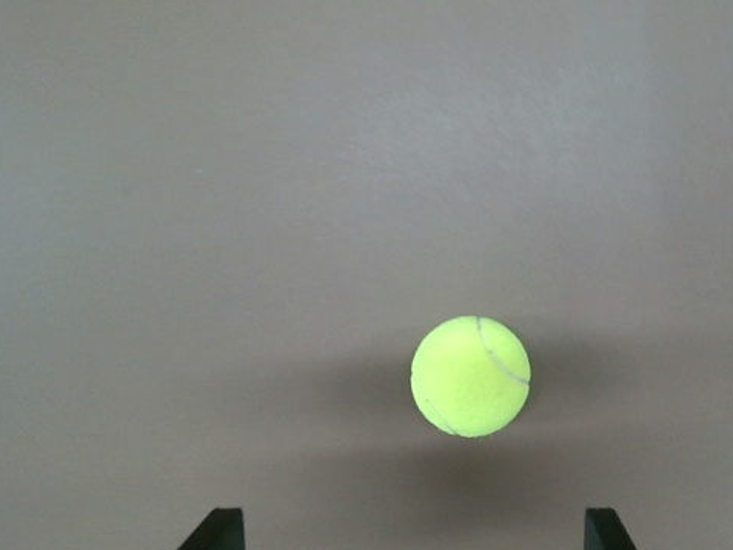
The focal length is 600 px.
**Does a 4 centimetres opening suffice to grasp the tennis ball at pixel column 470, row 368 across its width?
a) Yes b) No**
b)

**How far away does the tennis ball at pixel column 470, row 368 sit from the point where this was shot?
a) 32.7 centimetres b) 47.6 centimetres**
a)

